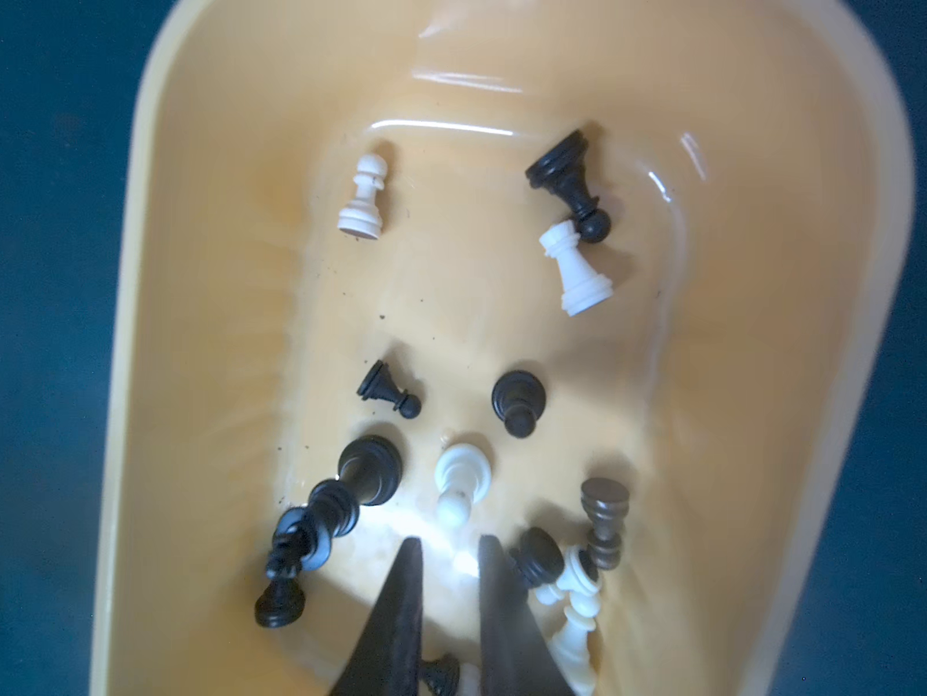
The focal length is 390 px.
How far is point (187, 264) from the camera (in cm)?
10.9
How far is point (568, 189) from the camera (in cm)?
12.5
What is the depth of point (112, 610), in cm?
11.0
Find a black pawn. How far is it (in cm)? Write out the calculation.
Location: (378, 387)
Edges: (367, 374), (411, 418)
Apparent size = √((411 - 367)² + (418 - 374)²) = 62 px
True size ≈ 2.3 cm
Depth = focal length × true size / apparent size = 390 × 2.3 / 62 = 14.5 cm
